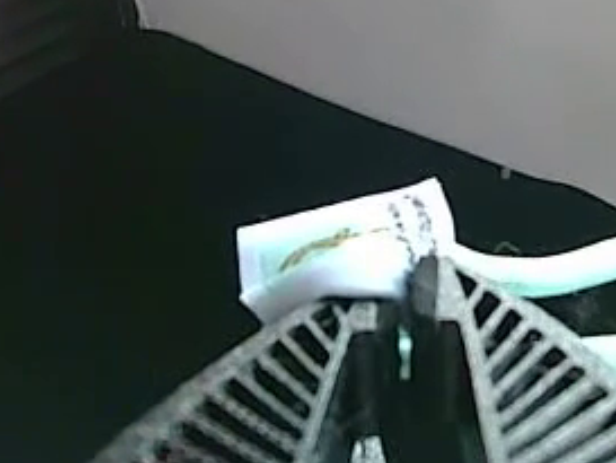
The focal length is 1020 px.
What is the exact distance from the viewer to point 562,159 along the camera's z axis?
0.576m

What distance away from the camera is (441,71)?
590mm

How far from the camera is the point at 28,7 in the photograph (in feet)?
2.373

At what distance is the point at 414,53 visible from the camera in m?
0.594

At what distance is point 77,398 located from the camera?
1.695ft

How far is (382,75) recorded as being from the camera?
2.042ft

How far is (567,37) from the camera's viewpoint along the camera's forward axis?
0.517 metres

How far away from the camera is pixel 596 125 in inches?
21.46
